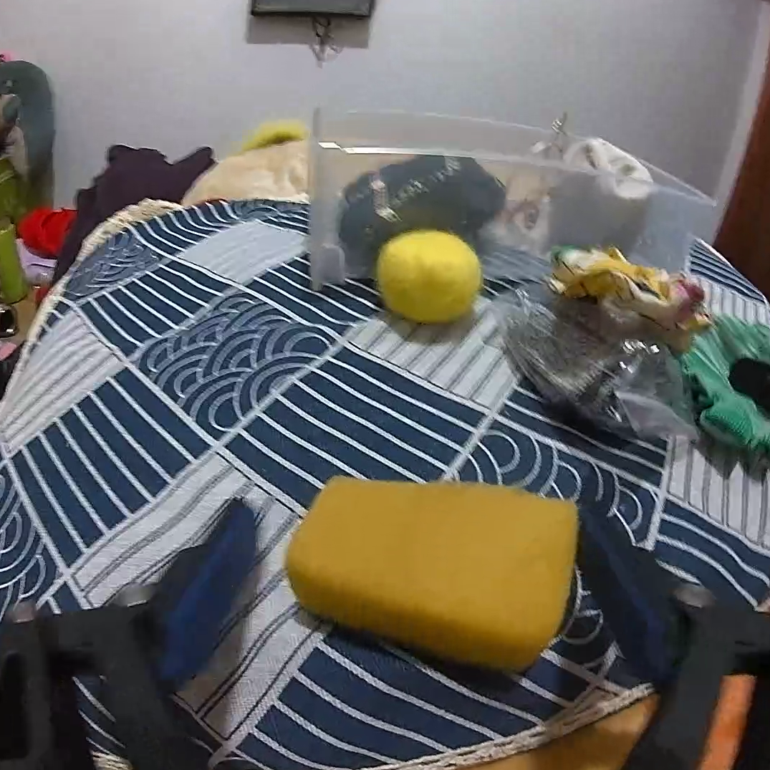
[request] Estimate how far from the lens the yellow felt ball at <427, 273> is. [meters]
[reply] 0.182 meters.
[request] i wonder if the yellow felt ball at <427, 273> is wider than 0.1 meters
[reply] No.
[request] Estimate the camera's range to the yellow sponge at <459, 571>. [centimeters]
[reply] 8.9 centimeters.
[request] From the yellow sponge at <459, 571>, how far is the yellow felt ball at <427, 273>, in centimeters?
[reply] 12.8 centimeters.
